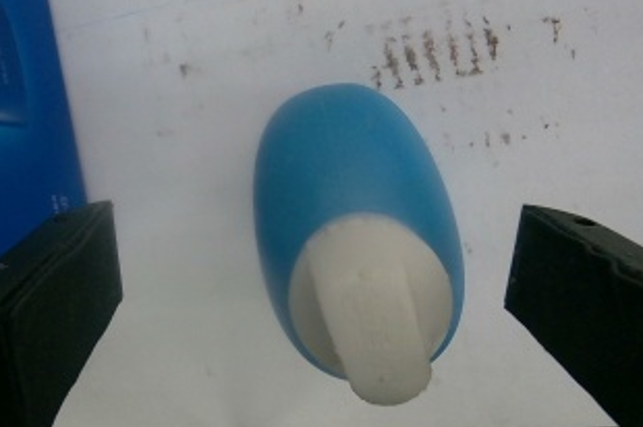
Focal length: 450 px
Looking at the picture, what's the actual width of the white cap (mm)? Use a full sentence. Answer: Edge to edge, the white cap spans 32 mm.
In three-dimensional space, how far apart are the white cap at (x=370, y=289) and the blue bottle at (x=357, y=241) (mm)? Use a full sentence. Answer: The real-world distance between the white cap at (x=370, y=289) and the blue bottle at (x=357, y=241) is approximately 11 mm.
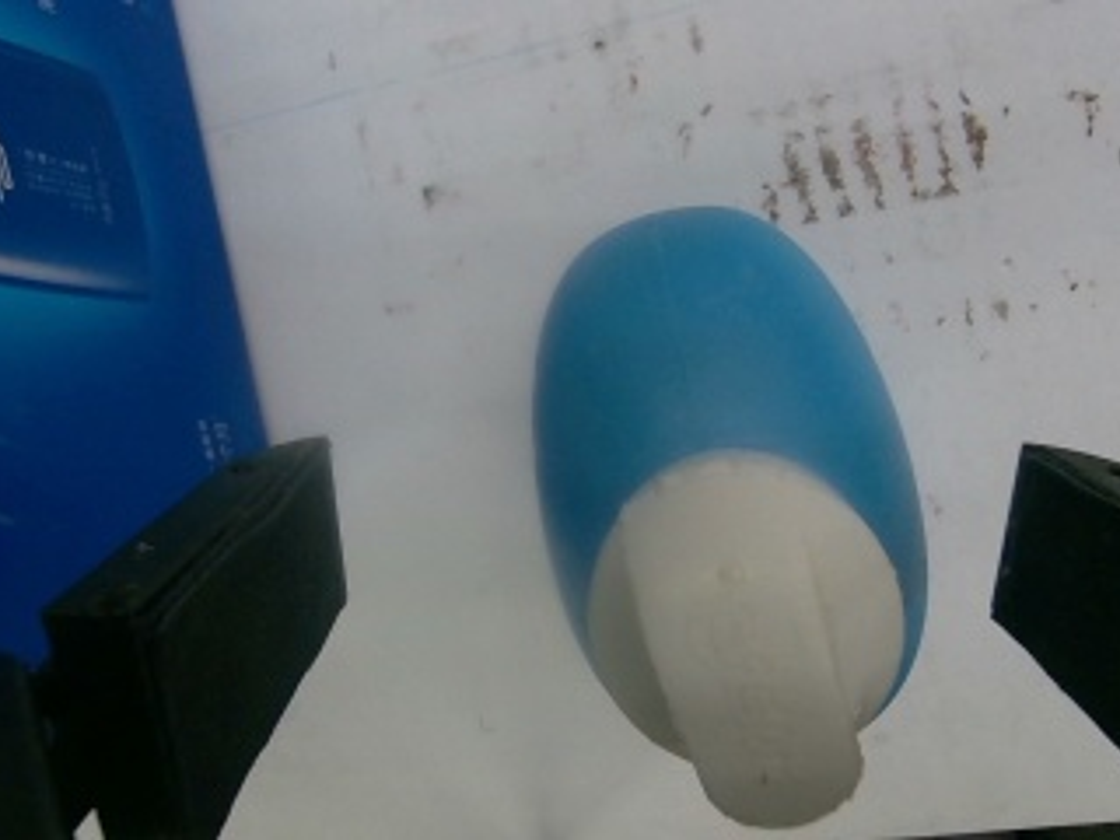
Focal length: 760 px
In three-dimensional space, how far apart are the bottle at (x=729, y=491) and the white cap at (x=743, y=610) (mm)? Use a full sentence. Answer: The real-world distance between the bottle at (x=729, y=491) and the white cap at (x=743, y=610) is approximately 15 mm.
